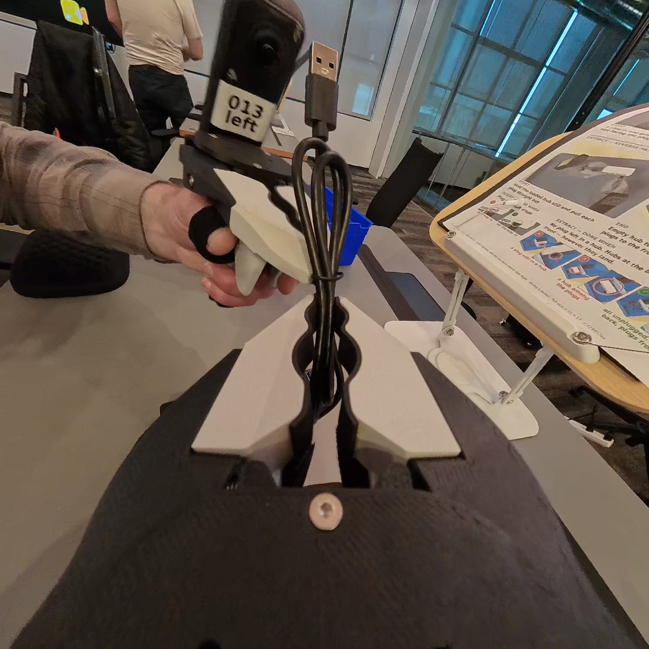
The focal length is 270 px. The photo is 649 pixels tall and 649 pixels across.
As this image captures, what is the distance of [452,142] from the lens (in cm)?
446.5

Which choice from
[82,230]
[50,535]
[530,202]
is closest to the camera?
[50,535]

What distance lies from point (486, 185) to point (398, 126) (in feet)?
17.364

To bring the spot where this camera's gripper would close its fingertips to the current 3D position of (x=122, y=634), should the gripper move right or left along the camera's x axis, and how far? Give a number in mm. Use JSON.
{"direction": "left", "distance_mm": 28}

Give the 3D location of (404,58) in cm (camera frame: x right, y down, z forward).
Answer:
(121.3, -403.3, 413.0)

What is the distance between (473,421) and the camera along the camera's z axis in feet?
0.233

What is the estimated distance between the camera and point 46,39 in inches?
53.45

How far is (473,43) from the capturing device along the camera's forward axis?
4143 mm

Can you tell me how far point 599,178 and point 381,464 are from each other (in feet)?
1.429

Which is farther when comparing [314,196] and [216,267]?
[216,267]

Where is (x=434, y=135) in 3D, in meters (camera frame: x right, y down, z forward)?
(1.860, -3.191, 4.602)

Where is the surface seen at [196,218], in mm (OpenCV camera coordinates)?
(-79, -66, 169)

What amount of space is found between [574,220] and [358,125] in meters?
5.499

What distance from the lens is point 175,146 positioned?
57.50 inches

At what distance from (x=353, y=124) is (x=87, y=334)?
5.580m

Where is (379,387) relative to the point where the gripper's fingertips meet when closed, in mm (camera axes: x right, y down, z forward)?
(16, 33, -72)

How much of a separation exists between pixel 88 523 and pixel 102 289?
29.6 centimetres

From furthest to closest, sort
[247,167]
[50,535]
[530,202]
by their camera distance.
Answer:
[530,202] > [50,535] > [247,167]

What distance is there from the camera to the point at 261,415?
72mm

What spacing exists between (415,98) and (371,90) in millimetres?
726

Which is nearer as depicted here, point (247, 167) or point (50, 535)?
point (247, 167)

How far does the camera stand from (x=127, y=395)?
0.288m

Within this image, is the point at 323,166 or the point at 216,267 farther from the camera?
the point at 216,267

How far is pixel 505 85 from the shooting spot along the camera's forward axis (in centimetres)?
457.2

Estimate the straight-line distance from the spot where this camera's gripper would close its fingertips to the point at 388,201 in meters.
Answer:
1.347

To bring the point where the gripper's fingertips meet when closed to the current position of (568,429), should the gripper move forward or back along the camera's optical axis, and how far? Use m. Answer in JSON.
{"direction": "forward", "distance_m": 0.240}

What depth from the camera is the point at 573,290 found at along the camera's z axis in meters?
0.263
